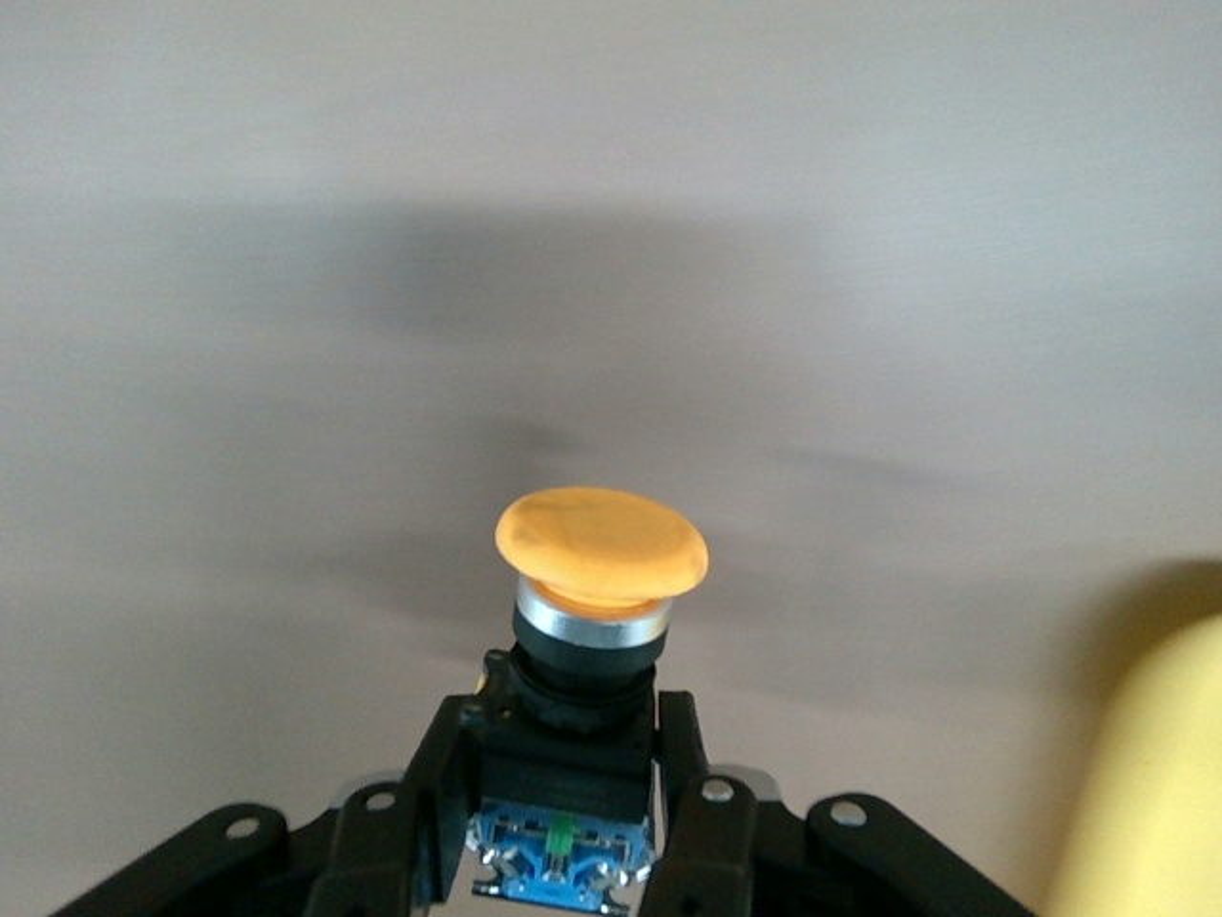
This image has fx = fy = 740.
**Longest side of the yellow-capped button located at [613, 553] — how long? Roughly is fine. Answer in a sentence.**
Physically, the yellow-capped button located at [613, 553] is about 4 cm in length.

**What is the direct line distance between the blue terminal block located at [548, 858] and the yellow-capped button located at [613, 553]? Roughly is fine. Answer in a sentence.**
In the real scene, the blue terminal block located at [548, 858] and the yellow-capped button located at [613, 553] are separated by 6 cm, point to point.

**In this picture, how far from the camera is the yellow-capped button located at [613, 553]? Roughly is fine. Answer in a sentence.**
The yellow-capped button located at [613, 553] sits 13 cm from the camera.

